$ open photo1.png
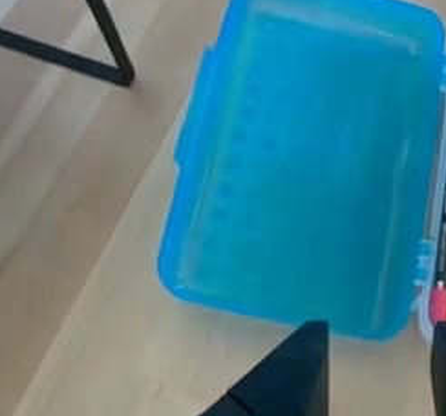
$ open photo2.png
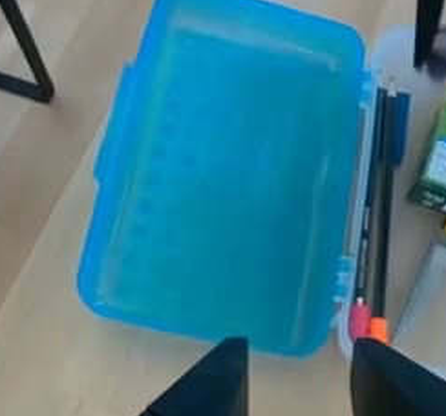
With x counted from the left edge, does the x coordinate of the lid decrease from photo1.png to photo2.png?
yes
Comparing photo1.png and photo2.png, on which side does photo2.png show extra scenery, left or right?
right
